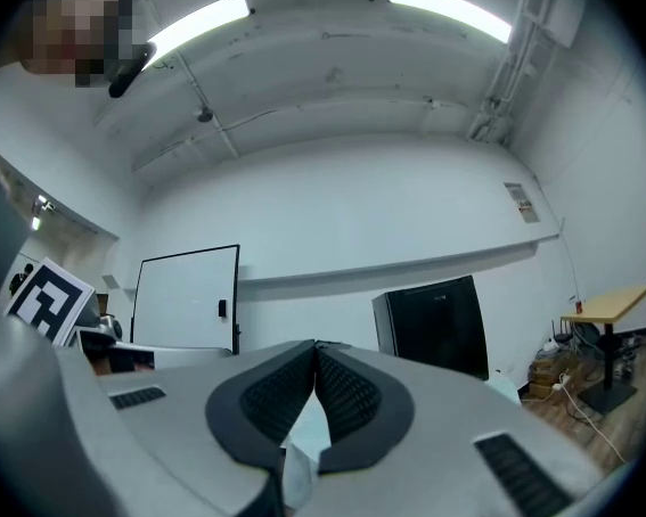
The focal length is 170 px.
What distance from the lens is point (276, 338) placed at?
122.4 cm

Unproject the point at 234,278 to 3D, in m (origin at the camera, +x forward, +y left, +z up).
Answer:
(1.095, 0.611, -0.139)

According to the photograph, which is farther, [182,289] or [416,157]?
[416,157]

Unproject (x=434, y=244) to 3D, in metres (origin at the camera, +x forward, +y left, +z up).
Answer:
(1.233, -0.880, 0.110)

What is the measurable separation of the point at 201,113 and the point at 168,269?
1.466 metres

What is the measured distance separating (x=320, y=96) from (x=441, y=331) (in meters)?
2.216

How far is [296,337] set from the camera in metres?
1.218

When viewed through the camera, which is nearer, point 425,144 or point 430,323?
point 430,323

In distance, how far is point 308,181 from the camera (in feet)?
5.065

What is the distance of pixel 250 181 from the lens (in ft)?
5.336

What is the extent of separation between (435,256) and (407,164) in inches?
39.57

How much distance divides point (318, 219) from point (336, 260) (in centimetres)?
38.6

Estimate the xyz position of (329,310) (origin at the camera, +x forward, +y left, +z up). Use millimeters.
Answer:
(1271, -53, -392)

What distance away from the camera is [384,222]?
52.40 inches

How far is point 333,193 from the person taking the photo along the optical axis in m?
1.471

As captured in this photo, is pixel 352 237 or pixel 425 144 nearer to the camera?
pixel 352 237

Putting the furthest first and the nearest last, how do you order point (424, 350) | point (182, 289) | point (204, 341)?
point (182, 289) > point (204, 341) > point (424, 350)

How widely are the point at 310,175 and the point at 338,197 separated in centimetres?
39.2

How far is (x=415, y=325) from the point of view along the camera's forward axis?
60.7 centimetres

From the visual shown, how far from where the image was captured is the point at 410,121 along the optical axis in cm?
161.6

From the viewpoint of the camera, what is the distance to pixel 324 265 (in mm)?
1245

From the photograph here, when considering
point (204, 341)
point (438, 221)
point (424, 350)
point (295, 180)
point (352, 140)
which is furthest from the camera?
point (352, 140)

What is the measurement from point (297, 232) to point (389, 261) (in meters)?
0.733
